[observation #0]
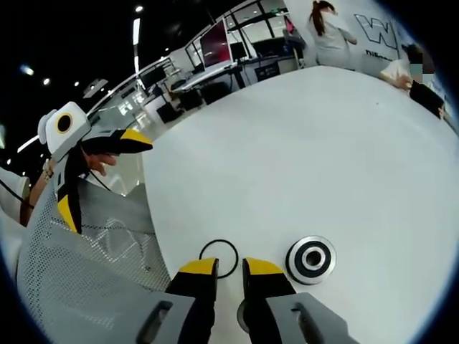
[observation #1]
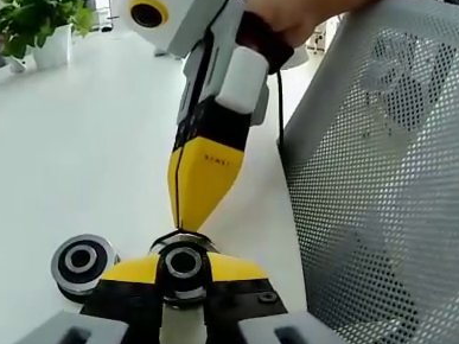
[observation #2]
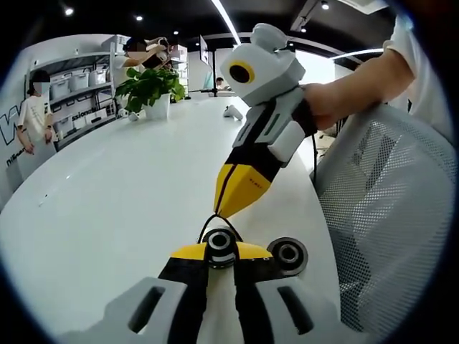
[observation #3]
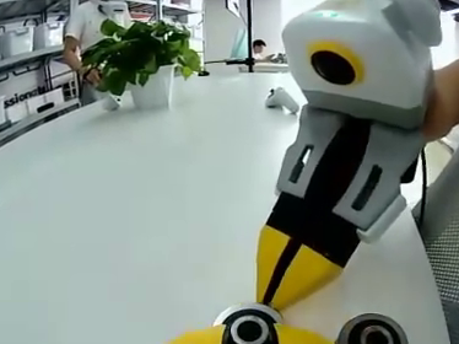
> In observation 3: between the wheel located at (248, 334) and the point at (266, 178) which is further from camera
point at (266, 178)
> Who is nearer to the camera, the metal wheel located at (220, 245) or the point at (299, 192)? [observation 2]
metal wheel located at (220, 245)
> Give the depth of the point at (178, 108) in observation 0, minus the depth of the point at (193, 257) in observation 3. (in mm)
3142
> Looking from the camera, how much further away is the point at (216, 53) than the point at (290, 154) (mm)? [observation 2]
4255
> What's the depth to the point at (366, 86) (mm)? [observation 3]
106
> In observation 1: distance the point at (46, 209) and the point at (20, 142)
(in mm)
160
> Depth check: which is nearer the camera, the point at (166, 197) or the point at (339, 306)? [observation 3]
point at (339, 306)
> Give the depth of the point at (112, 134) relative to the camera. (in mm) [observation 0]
144
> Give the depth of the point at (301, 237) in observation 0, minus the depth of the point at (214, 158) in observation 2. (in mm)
-174
